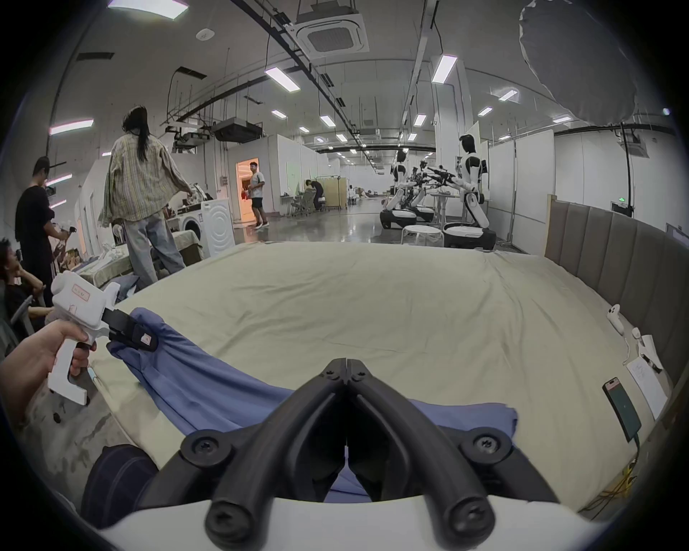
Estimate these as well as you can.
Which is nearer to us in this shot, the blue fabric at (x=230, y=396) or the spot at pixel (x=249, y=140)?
the blue fabric at (x=230, y=396)
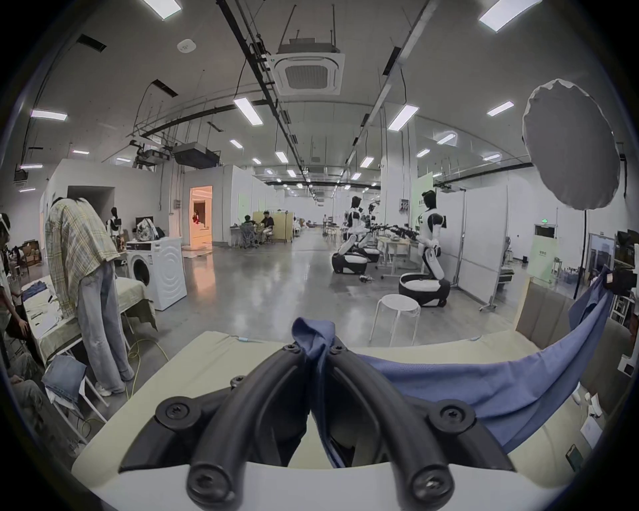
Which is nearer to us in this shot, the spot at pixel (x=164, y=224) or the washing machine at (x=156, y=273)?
the washing machine at (x=156, y=273)
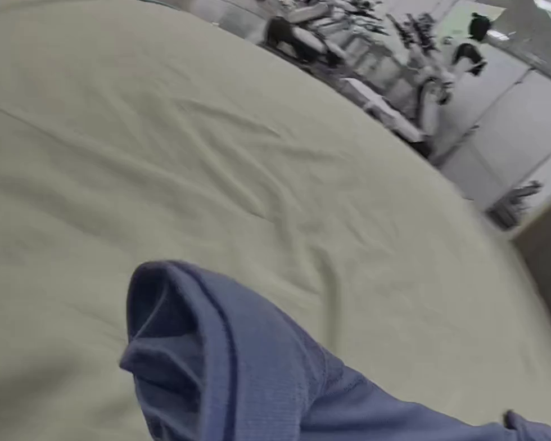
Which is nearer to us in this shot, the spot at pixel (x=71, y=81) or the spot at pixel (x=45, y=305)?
the spot at pixel (x=45, y=305)
